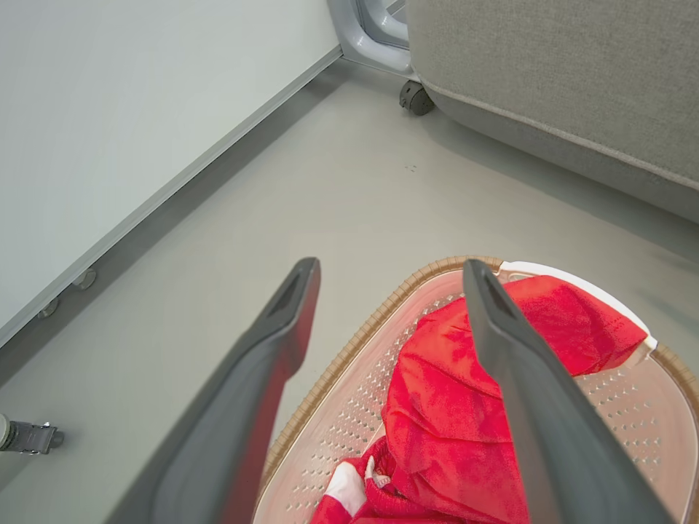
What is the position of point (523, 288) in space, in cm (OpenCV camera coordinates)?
(13.0, 2.0, 25.7)

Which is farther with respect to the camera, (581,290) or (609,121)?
(609,121)

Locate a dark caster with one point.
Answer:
[416,97]

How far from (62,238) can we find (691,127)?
715mm

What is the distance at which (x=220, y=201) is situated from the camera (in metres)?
0.623

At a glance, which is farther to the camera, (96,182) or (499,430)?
(96,182)

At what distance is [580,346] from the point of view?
0.244 m

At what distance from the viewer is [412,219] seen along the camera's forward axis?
1.654 ft

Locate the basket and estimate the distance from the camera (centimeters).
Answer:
(643, 430), 24.9 centimeters

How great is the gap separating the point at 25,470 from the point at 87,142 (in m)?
0.434

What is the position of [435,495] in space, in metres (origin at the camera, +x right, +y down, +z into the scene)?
(0.069, 0.188, 0.282)

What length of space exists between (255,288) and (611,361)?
0.423m

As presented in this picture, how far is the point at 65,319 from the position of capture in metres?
0.584

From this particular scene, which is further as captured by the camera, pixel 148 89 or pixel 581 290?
pixel 148 89

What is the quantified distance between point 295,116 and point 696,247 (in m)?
0.656

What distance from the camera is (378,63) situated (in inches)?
23.64

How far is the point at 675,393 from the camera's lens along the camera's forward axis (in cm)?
21.6

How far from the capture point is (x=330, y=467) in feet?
1.060

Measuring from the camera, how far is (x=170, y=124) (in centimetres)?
51.2

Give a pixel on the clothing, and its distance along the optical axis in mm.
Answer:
[447,414], 282 mm
